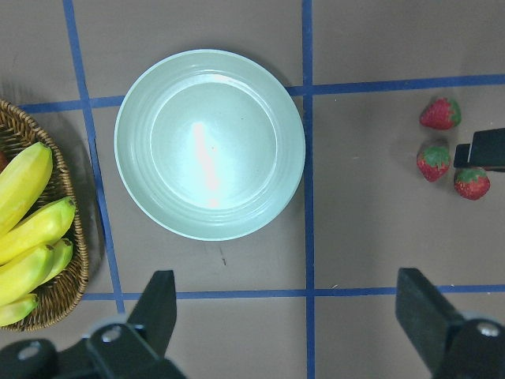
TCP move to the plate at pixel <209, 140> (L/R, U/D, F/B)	Left 0.069 m; up 0.040 m; forward 0.244 m
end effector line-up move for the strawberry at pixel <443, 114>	Right 0.164 m; up 0.068 m
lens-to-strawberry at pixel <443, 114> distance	0.361 m
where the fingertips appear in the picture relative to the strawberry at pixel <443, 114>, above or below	Below
